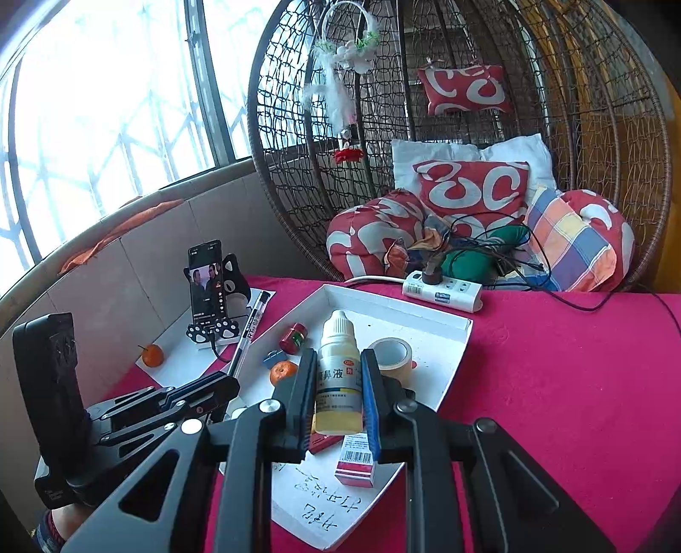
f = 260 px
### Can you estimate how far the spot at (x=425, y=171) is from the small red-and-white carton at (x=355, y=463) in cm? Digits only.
78.3

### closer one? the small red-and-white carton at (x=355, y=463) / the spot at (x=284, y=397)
spot at (x=284, y=397)

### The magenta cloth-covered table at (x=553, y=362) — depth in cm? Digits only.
23.9

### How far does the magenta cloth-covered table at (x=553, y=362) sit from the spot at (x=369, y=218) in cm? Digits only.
44.0

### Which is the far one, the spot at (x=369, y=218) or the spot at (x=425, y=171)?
spot at (x=425, y=171)

